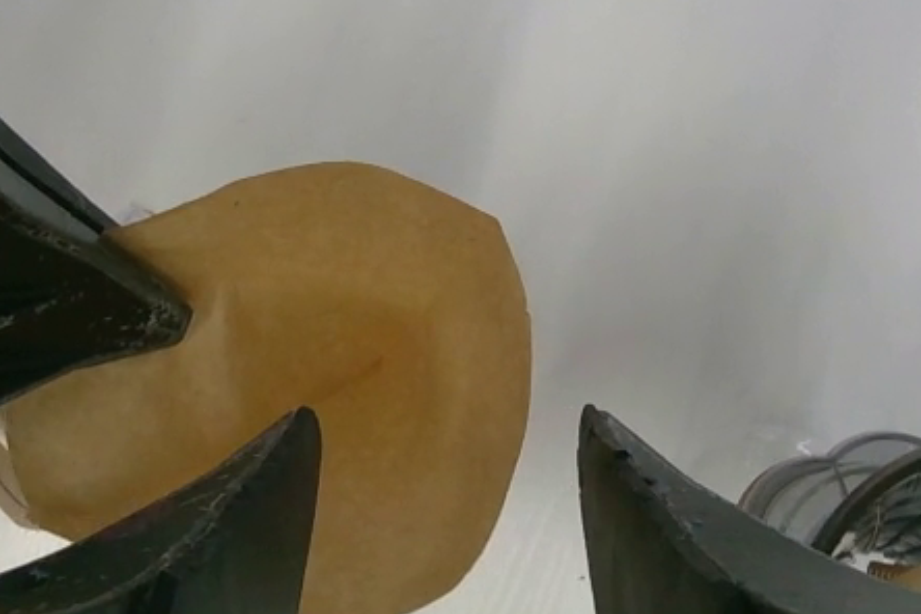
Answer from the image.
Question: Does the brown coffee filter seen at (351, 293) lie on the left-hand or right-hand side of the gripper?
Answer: left

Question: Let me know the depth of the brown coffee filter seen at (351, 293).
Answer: 6.9 in

